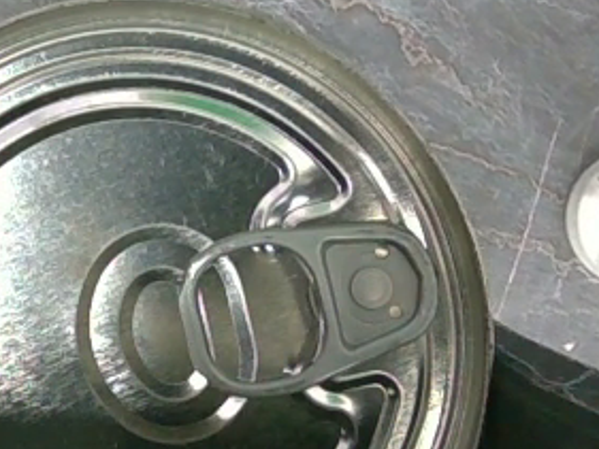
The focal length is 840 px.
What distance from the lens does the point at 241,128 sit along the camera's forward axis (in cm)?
10.3

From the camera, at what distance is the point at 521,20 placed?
225mm

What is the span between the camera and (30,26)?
0.317ft

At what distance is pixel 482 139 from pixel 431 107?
0.016 meters

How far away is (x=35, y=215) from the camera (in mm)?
100

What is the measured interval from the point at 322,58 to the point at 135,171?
0.027m

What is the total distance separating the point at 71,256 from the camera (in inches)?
3.96

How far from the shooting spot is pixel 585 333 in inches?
9.13

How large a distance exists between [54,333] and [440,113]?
14.5 cm

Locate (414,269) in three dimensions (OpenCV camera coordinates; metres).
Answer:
(0.013, 0.005, 0.105)

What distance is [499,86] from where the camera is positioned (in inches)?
8.85

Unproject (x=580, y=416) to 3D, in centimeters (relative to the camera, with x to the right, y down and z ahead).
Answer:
(2.9, 2.0, 9.3)

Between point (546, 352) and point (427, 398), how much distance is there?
2.3cm

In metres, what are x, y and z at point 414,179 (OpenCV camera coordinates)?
(0.014, -0.006, 0.106)

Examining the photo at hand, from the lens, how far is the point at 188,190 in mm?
102

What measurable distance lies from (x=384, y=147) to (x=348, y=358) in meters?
0.026

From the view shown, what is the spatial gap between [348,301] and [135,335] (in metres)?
0.026

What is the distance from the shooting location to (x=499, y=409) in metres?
0.104
